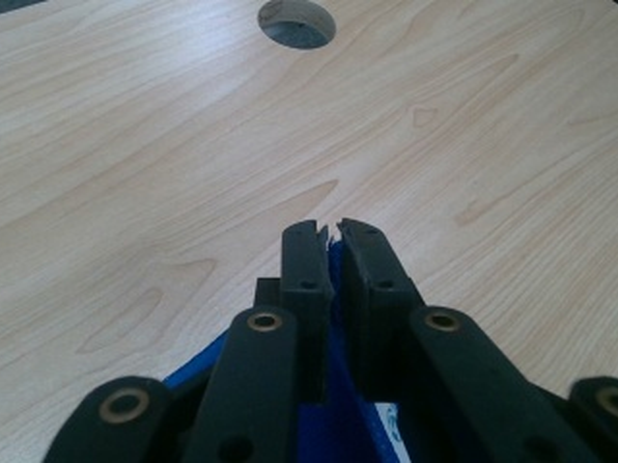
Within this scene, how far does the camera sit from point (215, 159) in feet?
0.657

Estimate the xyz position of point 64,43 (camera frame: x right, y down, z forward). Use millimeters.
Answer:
(-132, -102, 216)

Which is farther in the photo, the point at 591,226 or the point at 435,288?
the point at 591,226

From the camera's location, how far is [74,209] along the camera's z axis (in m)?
0.174

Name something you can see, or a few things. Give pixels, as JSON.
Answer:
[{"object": "blue towel", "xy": [338, 384]}]

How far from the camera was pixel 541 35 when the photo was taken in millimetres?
306

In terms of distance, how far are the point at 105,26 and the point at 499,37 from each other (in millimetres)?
255

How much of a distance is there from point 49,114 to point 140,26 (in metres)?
0.079

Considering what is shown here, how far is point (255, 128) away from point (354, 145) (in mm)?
52

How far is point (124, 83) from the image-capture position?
0.211 metres

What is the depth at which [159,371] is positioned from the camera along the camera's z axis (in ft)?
0.494

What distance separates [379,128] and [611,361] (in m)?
0.154

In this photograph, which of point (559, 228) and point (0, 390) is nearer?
point (0, 390)

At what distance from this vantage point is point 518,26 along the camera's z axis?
306 millimetres

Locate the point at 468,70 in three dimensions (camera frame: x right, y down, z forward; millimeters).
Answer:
(101, -103, 271)

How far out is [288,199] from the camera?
0.197 meters

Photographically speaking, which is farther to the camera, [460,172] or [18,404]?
[460,172]

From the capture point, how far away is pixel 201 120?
21.0 cm
